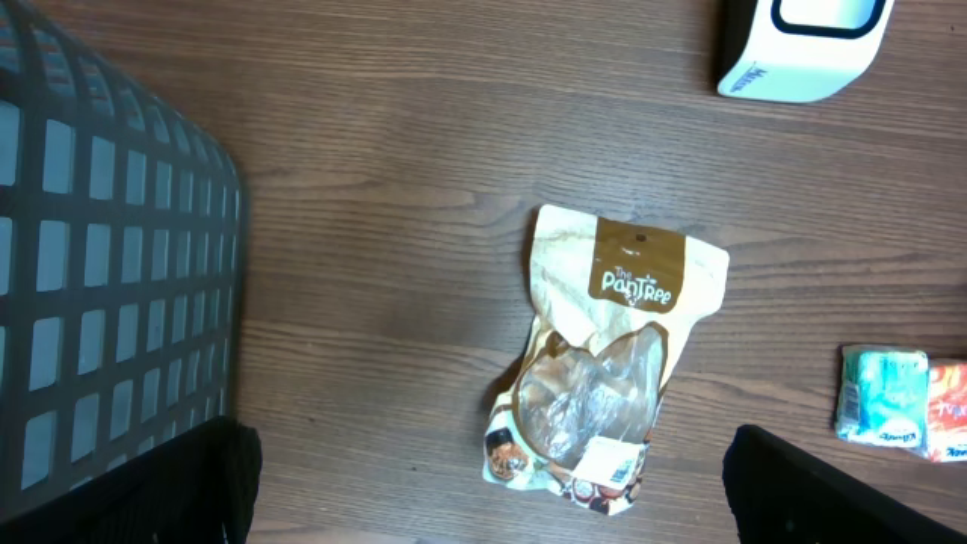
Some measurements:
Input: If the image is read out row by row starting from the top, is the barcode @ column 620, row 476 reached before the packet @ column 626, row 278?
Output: No.
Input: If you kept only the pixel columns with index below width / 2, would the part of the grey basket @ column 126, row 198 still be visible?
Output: Yes.
